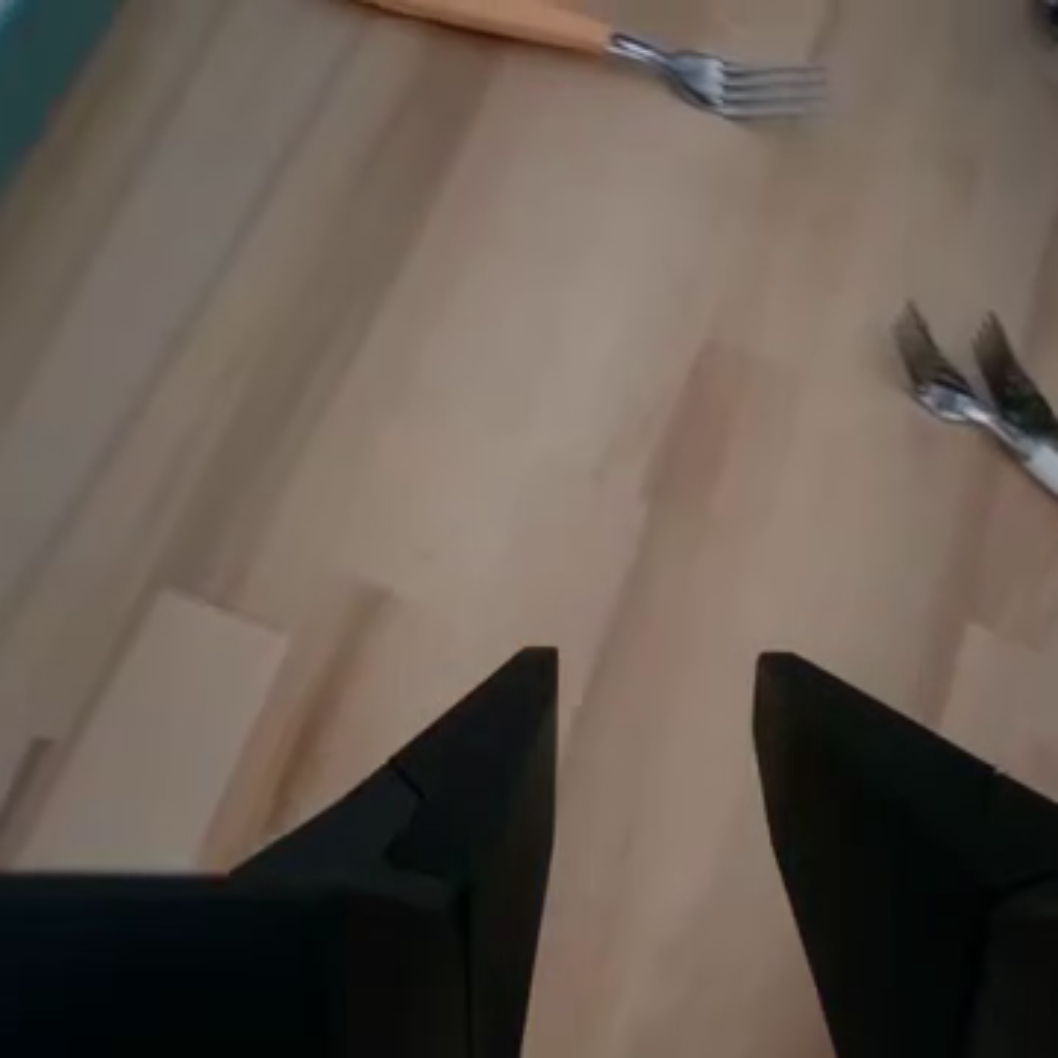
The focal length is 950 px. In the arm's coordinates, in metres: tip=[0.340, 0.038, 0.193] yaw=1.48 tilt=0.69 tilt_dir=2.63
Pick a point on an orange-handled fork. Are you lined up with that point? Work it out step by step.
Orange-handled fork: at (747, 92)
Where the gripper would land if it went straight down: (414, 767)
Error right in the picture: about 0.119 m
Error up in the picture: about 0.269 m
Picture right, in the arm's axes = (cos(yaw), sin(yaw)) = (cos(1.48), sin(1.48)) = (0.091, 0.996)
Picture up, in the arm's axes = (-sin(yaw), cos(yaw)) = (-0.996, 0.091)
Move = error right * picture right + error up * picture up = 0.119 * (0.091, 0.996) + 0.269 * (-0.996, 0.091) = (-0.257, 0.143) m
New position = tip + move = (0.340, 0.038) + (-0.257, 0.143) = (0.083, 0.181) m
Length of the move = sqrt((-0.257)^2 + 0.143^2) = 0.294 m
Lined up (within 0.02 m)? 0.294 >= 0.02, so no
